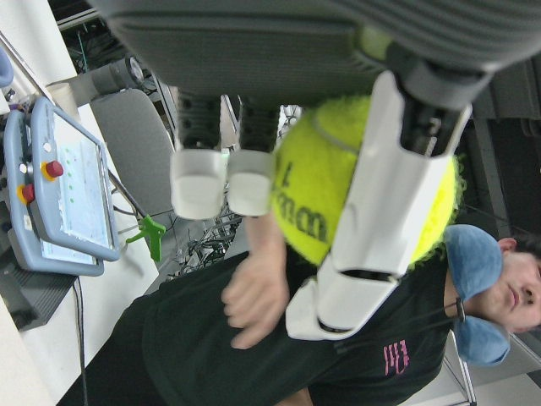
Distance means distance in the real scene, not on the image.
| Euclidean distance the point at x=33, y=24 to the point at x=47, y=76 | 0.138 m |
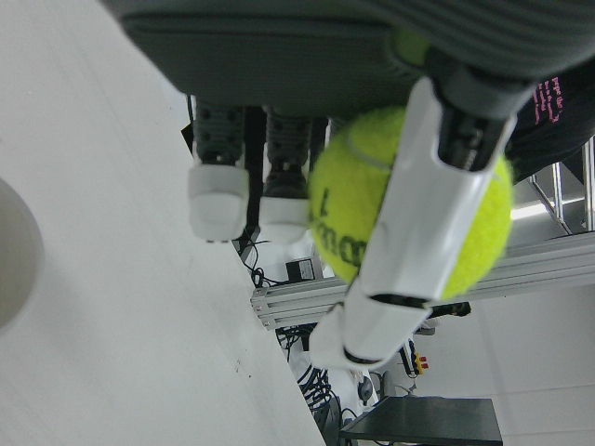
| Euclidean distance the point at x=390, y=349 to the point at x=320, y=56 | 0.071 m |
